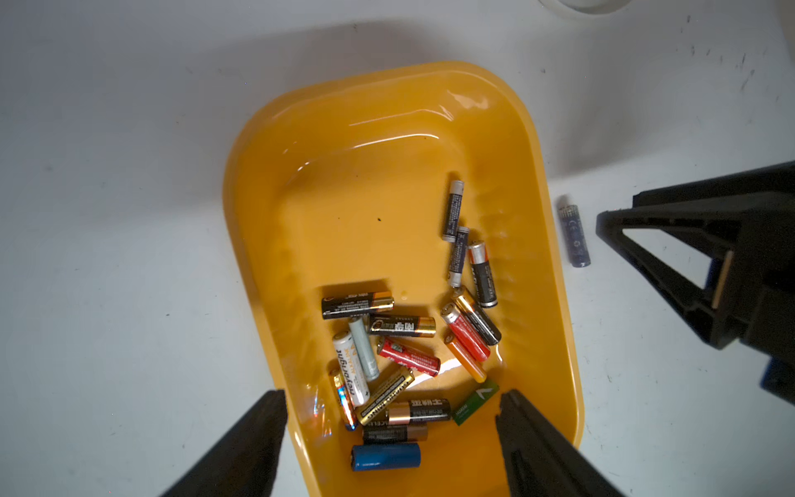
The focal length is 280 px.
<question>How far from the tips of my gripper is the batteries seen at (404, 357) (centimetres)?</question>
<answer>10.7</answer>
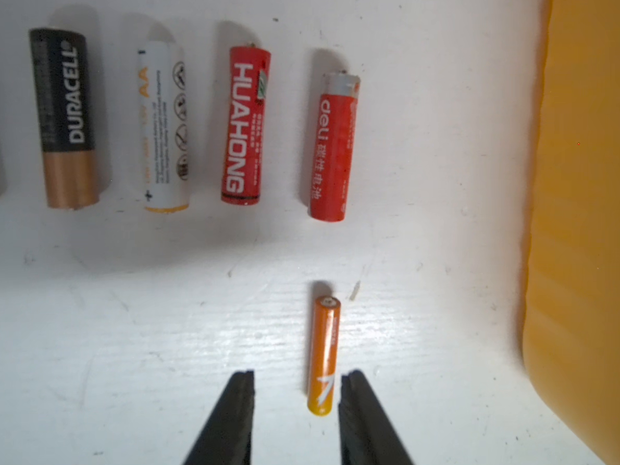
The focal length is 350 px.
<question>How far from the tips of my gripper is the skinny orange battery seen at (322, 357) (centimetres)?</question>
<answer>4.1</answer>
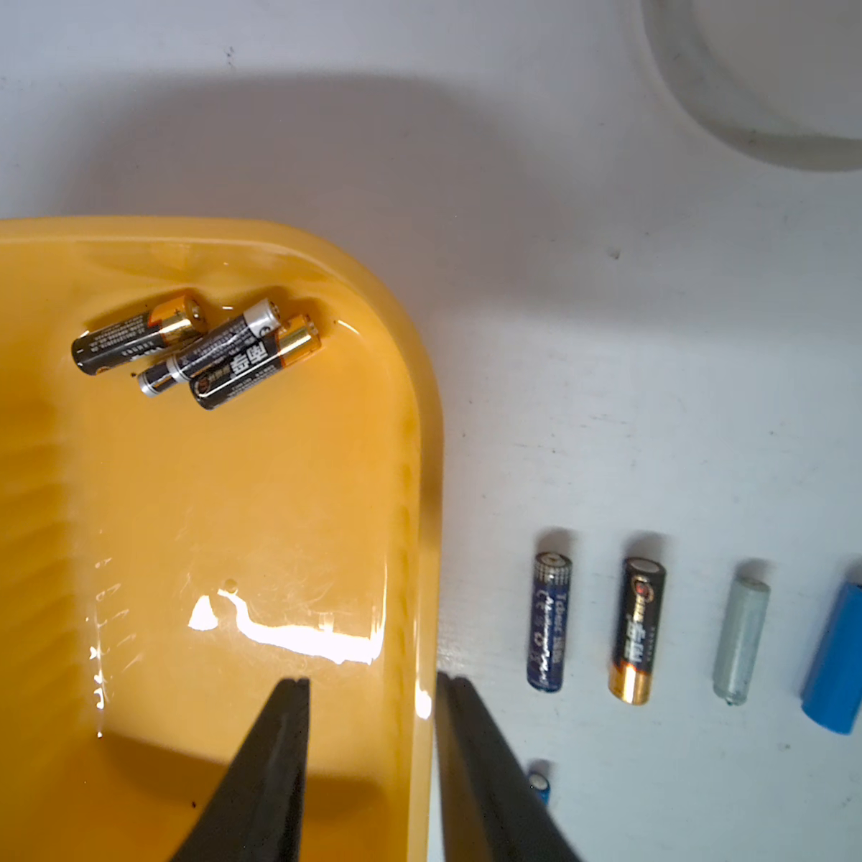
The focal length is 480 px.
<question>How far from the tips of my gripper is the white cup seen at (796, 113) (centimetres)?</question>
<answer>20.3</answer>
